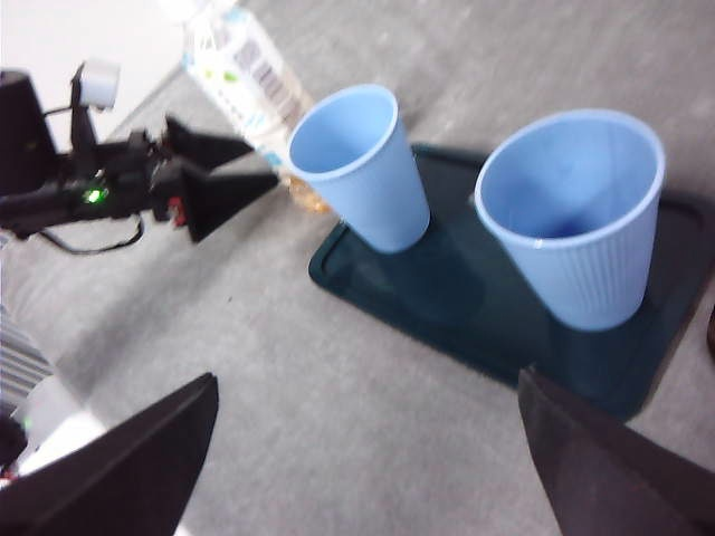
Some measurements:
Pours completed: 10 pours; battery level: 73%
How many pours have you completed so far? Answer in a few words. 10 pours
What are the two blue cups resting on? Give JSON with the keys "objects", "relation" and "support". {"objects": "two blue cups", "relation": "on", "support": "dark tray"}
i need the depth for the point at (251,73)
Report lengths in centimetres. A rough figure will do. 37
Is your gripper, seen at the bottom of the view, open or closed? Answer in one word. Open
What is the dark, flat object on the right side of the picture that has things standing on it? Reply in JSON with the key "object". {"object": "tray"}
